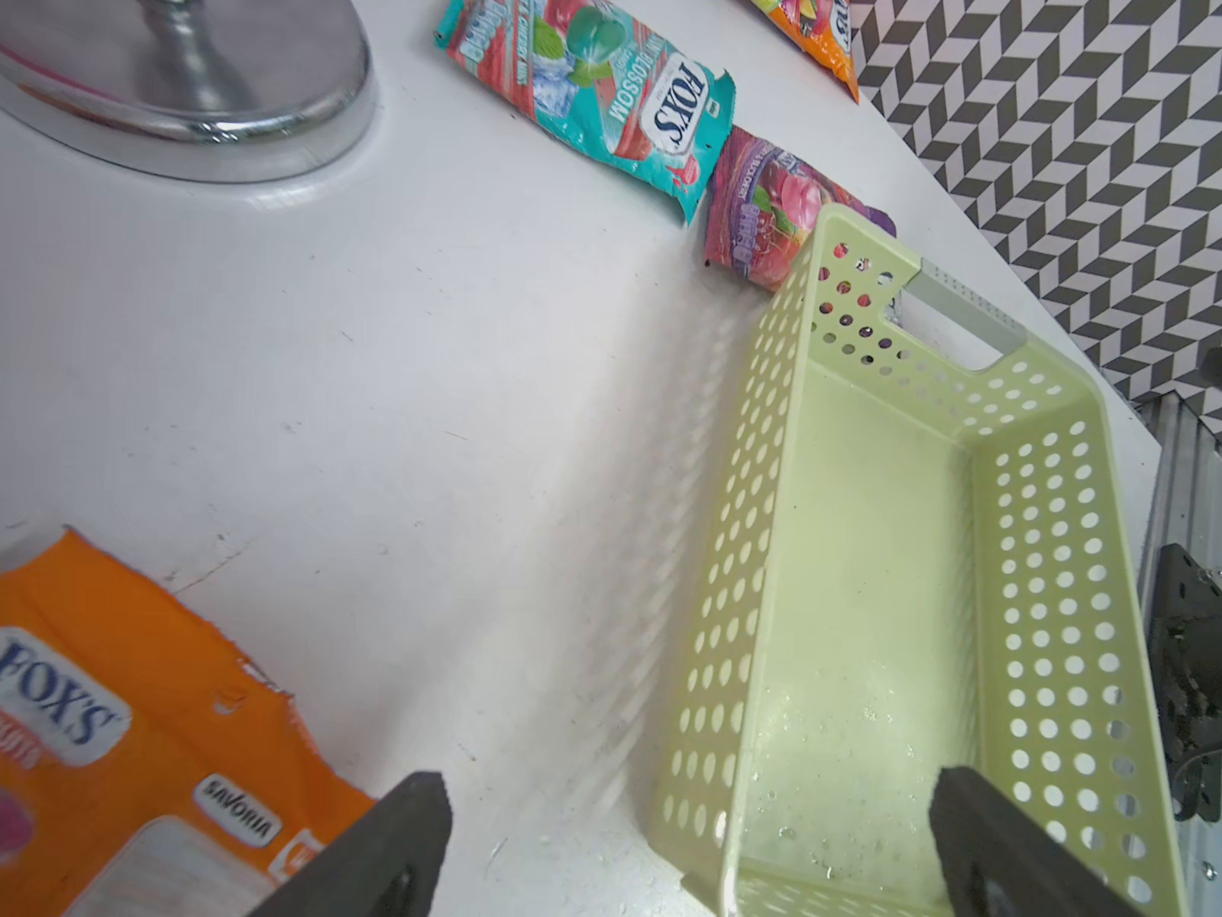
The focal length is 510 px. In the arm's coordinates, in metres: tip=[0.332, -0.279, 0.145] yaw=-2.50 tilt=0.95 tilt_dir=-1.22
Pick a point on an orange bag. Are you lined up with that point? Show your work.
Orange bag: at (72, 753)
Where the gripper would land if lowered vertically: (548, 759)
Offset right in the picture: about -0.127 m
Offset up in the picture: about 0.004 m
Picture right, in the arm's axes = (cos(yaw), sin(yaw)) = (cos(-2.50), sin(-2.50)) = (-0.801, -0.598)
Picture up, in the arm's axes = (-sin(yaw), cos(yaw)) = (0.598, -0.801)
Move = offset right * picture right + offset up * picture up = -0.127 * (-0.801, -0.598) + 0.004 * (0.598, -0.801) = (0.104, 0.073) m
Target = tip + move = (0.332, -0.279) + (0.104, 0.073) = (0.436, -0.206) m
Length of the move = sqrt(0.104^2 + 0.073^2) = 0.127 m
Lined up (within 0.02 m)? 0.127 >= 0.02, so no
